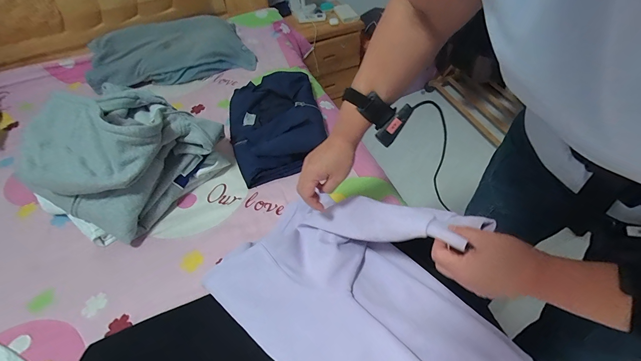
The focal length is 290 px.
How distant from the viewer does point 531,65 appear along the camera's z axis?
212 mm

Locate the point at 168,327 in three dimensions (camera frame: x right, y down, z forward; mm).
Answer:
(-257, 248, 498)

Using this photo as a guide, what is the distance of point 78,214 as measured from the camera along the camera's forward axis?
665 millimetres

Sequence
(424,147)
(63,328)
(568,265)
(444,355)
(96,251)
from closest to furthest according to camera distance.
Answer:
(568,265) < (444,355) < (63,328) < (96,251) < (424,147)

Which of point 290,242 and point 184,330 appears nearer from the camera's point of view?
point 184,330

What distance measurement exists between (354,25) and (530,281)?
137.1cm

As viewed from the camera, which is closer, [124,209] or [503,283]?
[503,283]

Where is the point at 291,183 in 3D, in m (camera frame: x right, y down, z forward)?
(-0.073, 0.007, 0.743)

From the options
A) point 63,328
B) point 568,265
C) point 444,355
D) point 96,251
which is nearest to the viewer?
point 568,265

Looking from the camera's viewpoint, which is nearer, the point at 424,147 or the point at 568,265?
the point at 568,265

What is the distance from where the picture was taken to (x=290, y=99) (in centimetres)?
83.7

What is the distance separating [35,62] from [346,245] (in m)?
1.454

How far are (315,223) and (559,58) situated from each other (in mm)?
459

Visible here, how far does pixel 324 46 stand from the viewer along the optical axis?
1.352 m

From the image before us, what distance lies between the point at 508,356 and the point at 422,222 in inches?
9.62

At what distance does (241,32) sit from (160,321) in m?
1.102

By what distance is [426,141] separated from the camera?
1371mm

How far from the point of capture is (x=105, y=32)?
1.179 m

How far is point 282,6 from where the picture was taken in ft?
4.596

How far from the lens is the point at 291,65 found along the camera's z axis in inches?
43.85

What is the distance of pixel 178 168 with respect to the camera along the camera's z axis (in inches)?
27.76

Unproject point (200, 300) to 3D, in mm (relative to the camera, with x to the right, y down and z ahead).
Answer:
(-226, 226, 555)

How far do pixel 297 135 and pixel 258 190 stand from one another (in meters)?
0.172
